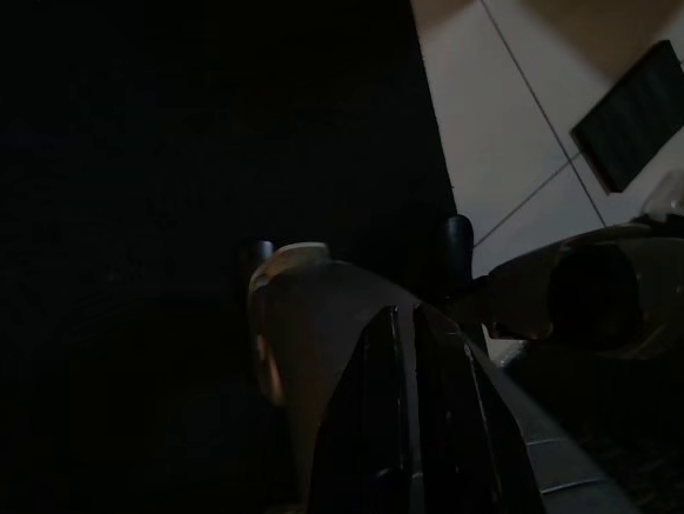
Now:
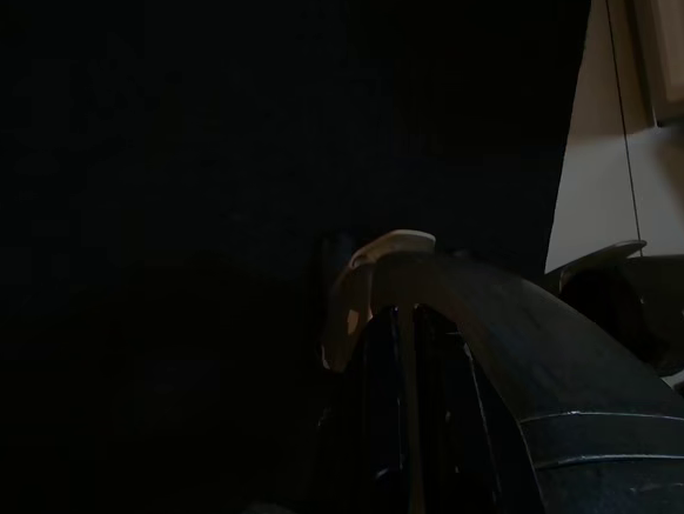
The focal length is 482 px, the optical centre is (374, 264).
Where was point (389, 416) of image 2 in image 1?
on the gripper
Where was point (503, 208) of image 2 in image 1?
[376, 133]
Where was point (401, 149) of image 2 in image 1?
[242, 121]
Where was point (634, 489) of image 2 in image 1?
on the gripper
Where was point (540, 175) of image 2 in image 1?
[402, 81]
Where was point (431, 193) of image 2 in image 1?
[294, 150]
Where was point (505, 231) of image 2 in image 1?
[388, 154]
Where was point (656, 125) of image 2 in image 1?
out of view
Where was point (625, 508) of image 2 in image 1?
on the gripper
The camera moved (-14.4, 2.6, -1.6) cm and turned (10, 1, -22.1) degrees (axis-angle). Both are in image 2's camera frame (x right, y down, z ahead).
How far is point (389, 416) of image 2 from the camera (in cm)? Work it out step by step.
Same point in image 1: it moves with the camera, so can't triangulate
Estimated depth ~ 7.5 cm
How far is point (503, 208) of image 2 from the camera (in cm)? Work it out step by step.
Same point in image 1: (376, 133)
Lens distortion: small
Without the rotation = (376, 133) rotated by (-10, -1, 22.1) degrees = (400, 227)
Shift in x = 400 - 503 = -103 px
Pixels from centre = 400 - 374 = 26 px
Depth = (focal length * move right - pixels from centre * move ahead) / shift = (482 * (-14.4) - 26 * (-1.6)) / (-103) = (-6940.8 - (-41.6)) / (-103) = -6899.2 / (-103) = 67.0 cm
